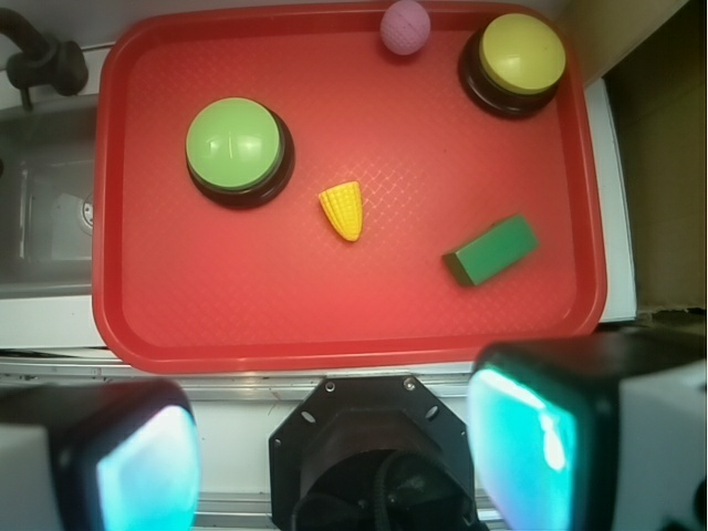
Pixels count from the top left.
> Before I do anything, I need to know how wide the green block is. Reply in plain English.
3.2 cm, roughly.
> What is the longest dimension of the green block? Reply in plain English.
Roughly 6.7 cm at its longest.
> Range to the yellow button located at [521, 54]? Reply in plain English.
27.3 cm, roughly.
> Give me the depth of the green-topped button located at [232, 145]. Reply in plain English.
Roughly 25.9 cm from the viewpoint.
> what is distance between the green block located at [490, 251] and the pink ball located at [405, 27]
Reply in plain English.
About 18.8 cm, straight-line.
